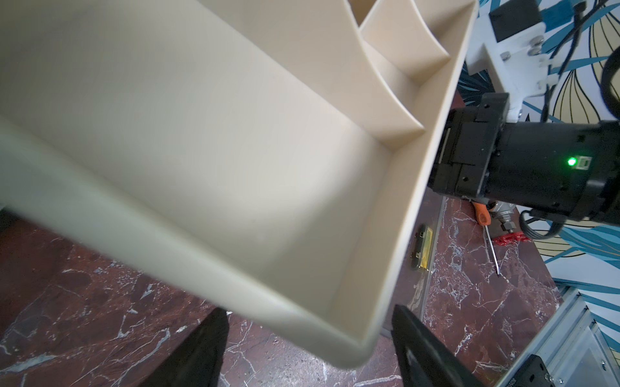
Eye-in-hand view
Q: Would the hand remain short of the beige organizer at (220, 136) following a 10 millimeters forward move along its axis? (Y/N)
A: Y
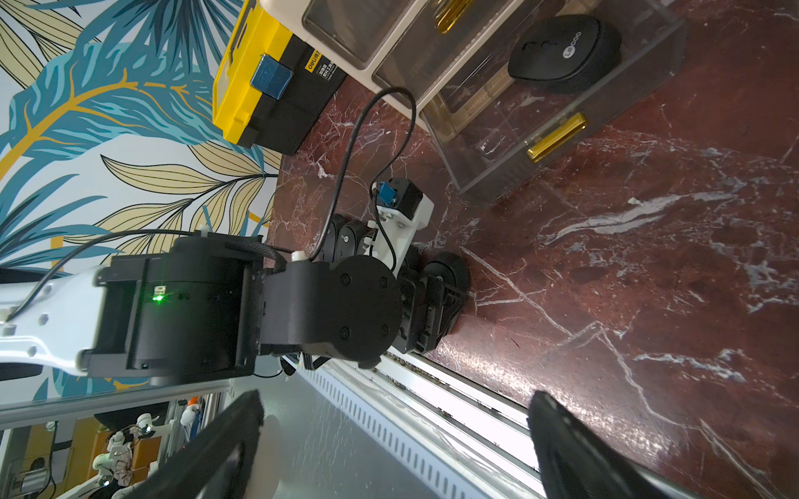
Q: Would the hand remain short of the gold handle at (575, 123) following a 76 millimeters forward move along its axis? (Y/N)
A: Y
